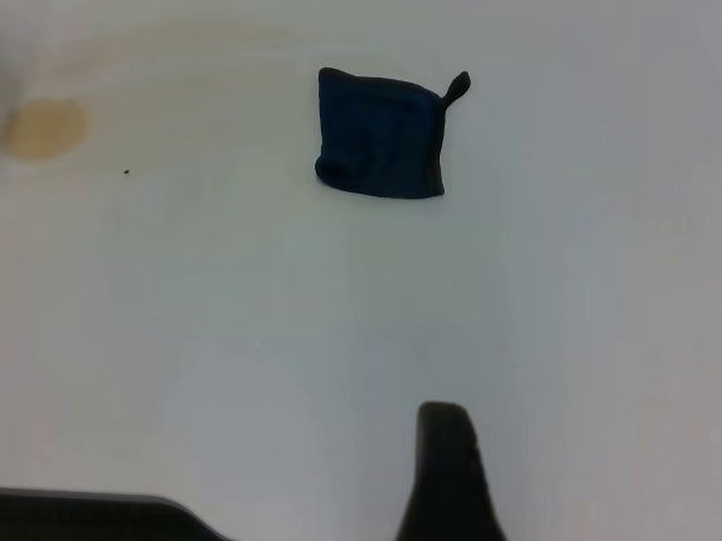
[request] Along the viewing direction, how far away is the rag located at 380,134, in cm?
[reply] 60 centimeters.
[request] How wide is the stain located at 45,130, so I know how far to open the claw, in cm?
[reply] 7 centimeters.
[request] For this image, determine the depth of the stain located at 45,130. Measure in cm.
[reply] 62 centimeters.
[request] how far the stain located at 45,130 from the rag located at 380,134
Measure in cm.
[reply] 27 centimeters.
